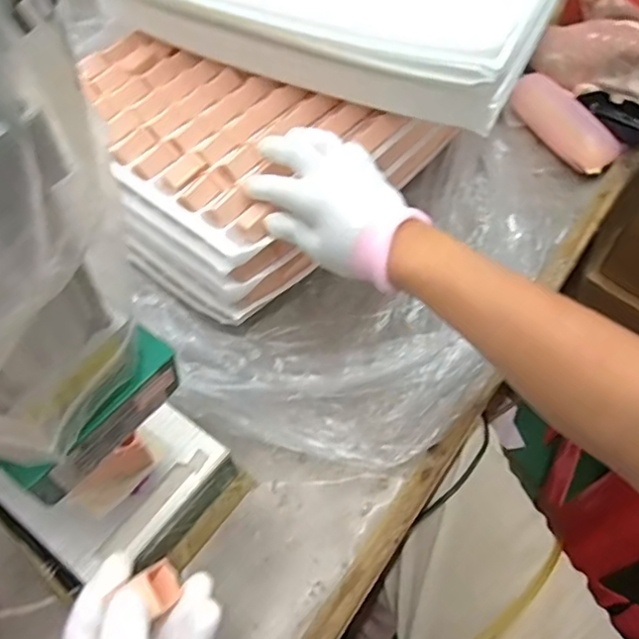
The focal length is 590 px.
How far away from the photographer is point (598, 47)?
27.46 inches

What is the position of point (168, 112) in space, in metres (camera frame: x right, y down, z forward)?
(-0.136, -0.187, 0.532)

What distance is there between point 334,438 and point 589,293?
0.697m

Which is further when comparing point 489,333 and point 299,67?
point 299,67

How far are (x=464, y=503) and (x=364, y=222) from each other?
29.5 cm

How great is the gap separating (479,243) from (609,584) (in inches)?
22.73

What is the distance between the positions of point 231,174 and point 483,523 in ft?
1.266

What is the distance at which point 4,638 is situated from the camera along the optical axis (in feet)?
1.301

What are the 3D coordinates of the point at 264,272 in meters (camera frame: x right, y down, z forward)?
(-0.047, -0.039, 0.497)

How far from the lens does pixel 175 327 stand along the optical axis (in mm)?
493

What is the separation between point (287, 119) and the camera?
0.544 metres

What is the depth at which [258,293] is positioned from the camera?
539 mm

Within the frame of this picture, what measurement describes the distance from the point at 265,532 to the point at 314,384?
0.125 metres

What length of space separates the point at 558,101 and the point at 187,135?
1.438 feet

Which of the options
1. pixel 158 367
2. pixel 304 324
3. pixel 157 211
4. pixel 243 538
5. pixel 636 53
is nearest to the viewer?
pixel 158 367

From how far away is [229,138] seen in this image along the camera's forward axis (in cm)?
51.3

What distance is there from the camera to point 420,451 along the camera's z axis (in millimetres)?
444

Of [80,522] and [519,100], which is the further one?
[519,100]

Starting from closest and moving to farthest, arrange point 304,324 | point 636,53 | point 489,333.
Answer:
point 489,333
point 304,324
point 636,53

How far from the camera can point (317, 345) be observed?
0.531 metres

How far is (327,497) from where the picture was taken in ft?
1.518

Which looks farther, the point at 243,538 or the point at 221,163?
the point at 221,163

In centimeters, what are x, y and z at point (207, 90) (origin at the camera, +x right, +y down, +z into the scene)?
(-10.5, -21.5, 55.2)
